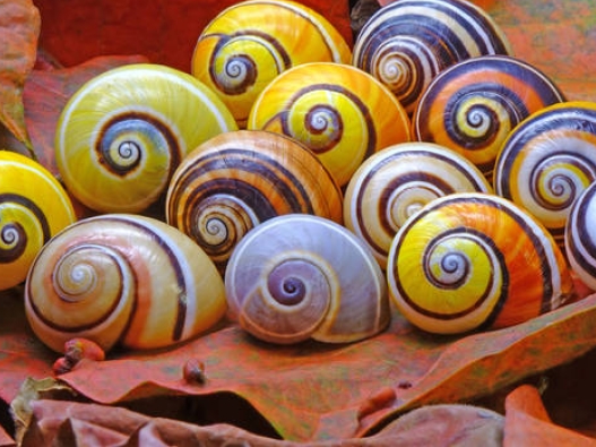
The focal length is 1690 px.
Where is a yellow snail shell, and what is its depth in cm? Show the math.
Position in the image: (122, 284)
Edges: (25, 286), (222, 284)
Apparent size = sqrt((222 - 25)^2 + (286 - 284)^2) = 197 px
Actual size: about 2.5 cm
Depth = focal length * actual size / apparent size = 1690 * 2.5 / 197 = 21.4 cm
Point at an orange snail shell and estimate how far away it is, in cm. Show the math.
Position in the image: (245, 187)
Edges: (166, 205), (327, 171)
Apparent size = sqrt((327 - 166)^2 + (205 - 171)^2) = 165 px
Actual size: about 2.2 cm
Depth = focal length * actual size / apparent size = 1690 * 2.2 / 165 = 22.5 cm
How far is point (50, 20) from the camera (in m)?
0.263
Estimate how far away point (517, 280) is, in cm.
21.0
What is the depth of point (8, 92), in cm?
22.3
